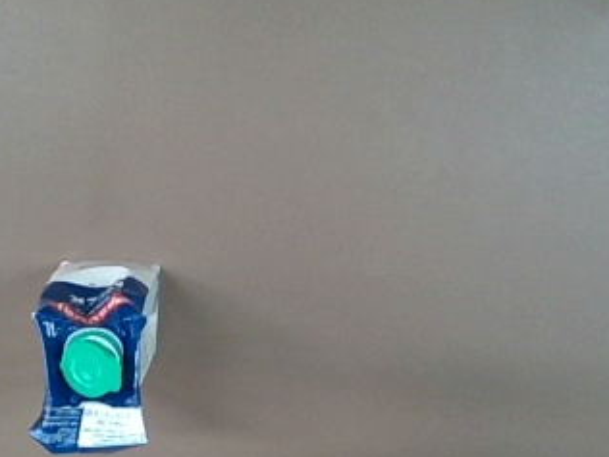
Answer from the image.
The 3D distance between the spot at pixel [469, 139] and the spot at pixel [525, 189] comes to 2in.
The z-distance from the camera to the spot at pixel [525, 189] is 23in.
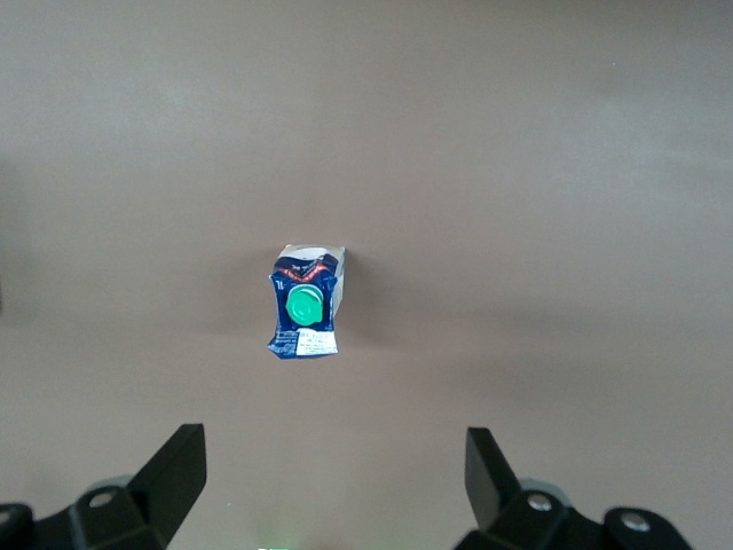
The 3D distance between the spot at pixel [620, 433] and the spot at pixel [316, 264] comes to 20in.
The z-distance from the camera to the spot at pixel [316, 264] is 17in.
